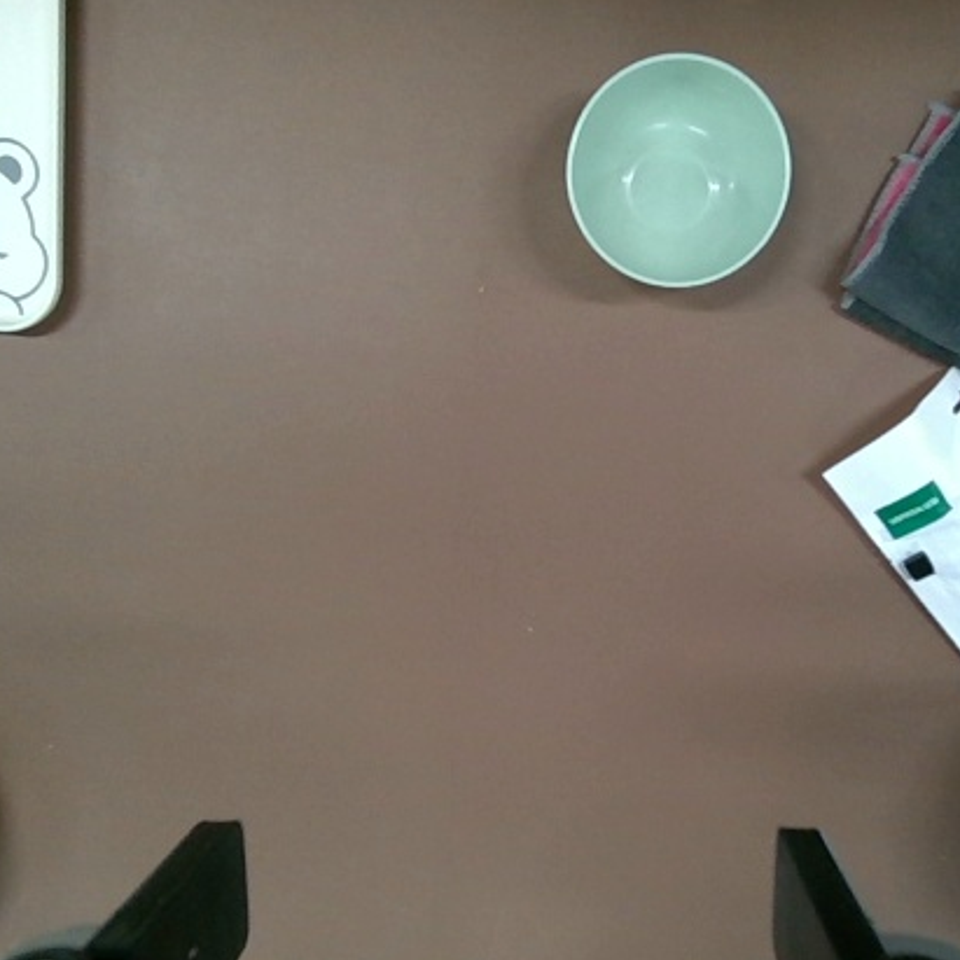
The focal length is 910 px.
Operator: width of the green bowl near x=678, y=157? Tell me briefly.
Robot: 120 millimetres or so.
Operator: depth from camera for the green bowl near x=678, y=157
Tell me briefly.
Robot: Its depth is about 520 millimetres.
